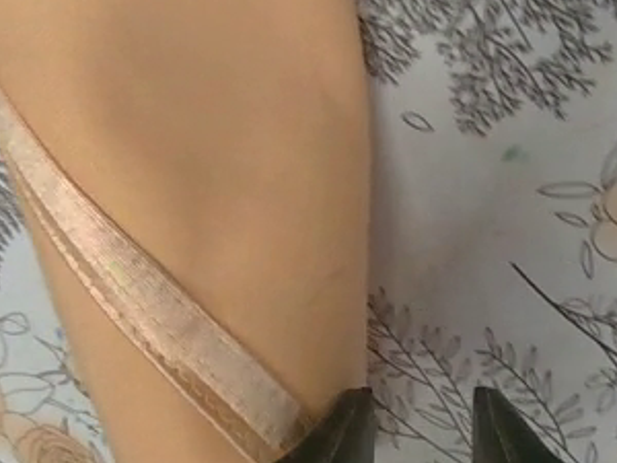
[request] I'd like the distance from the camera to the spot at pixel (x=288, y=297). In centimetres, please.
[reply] Around 14.7 cm.
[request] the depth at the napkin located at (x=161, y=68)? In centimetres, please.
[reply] Around 14.0 cm.
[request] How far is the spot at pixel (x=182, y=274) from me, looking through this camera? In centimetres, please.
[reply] Around 14.6 cm.
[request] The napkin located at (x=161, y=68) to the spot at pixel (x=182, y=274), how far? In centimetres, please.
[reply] Around 3.5 cm.
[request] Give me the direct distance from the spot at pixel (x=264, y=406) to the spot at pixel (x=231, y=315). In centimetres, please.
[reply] Around 1.8 cm.
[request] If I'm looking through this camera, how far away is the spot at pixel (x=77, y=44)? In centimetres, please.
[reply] Around 14.2 cm.
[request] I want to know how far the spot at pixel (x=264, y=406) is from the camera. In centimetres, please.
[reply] Around 15.0 cm.
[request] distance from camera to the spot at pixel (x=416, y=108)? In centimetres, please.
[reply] Around 14.7 cm.
